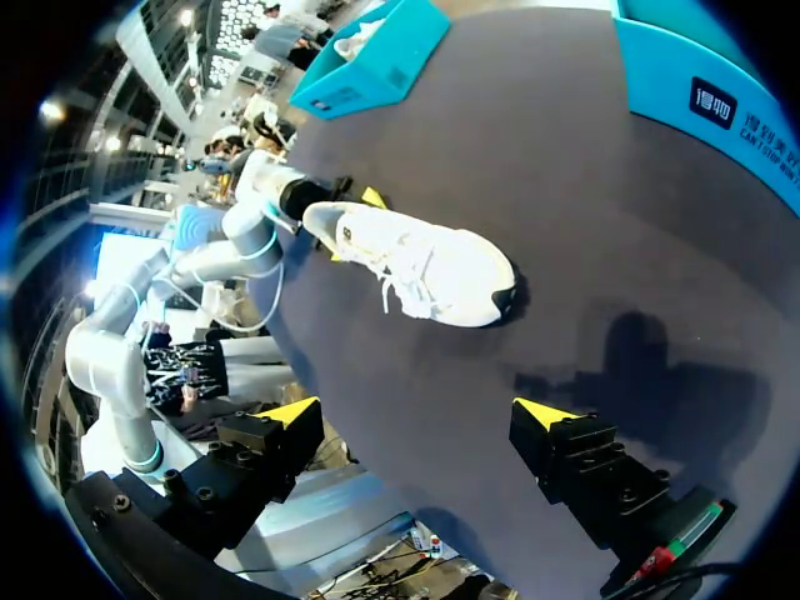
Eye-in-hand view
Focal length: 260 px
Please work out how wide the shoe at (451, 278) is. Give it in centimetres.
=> 8.4
